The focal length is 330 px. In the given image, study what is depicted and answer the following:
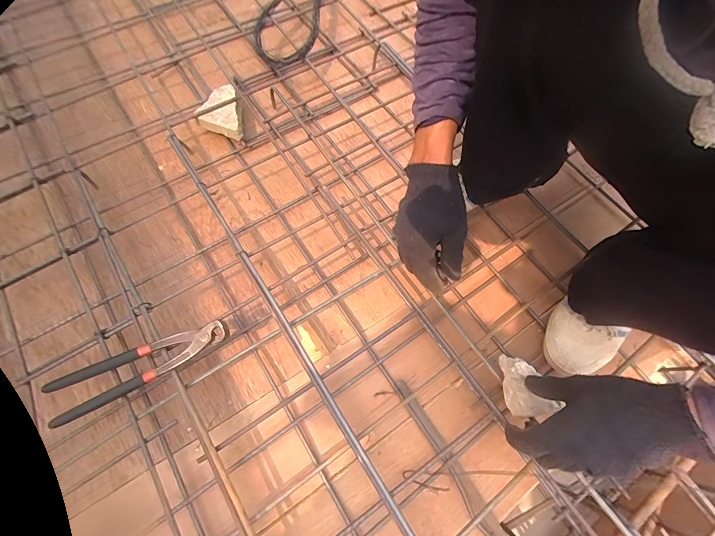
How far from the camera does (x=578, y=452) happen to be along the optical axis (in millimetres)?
310

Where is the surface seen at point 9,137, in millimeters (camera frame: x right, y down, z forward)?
(-653, -245, 613)

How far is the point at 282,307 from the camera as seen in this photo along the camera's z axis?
492 millimetres

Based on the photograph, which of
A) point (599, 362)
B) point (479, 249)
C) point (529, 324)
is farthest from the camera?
point (479, 249)

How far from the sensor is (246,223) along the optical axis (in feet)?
1.837

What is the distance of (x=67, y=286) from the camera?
0.526 m

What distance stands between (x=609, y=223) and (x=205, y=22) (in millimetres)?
989

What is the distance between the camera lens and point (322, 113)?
66.3 cm

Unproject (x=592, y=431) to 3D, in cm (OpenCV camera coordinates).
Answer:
(21.9, 15.2, 30.3)

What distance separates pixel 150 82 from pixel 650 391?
0.948 m

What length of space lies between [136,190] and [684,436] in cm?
75.8

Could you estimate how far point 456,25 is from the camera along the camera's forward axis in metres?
0.348

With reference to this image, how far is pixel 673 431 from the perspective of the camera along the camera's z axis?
0.882 ft

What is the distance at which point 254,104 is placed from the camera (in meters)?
0.647

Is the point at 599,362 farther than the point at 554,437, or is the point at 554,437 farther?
the point at 599,362

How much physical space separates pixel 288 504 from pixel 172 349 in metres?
0.249

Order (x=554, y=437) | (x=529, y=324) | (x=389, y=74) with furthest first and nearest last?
(x=389, y=74) > (x=529, y=324) > (x=554, y=437)

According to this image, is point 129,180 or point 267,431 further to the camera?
point 129,180

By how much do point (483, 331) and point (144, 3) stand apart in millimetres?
1071

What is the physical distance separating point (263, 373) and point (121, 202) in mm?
390

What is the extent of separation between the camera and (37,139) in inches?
24.77

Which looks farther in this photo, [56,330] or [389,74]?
[389,74]

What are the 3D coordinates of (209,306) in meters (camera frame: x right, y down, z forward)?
(-0.231, 0.061, 0.511)
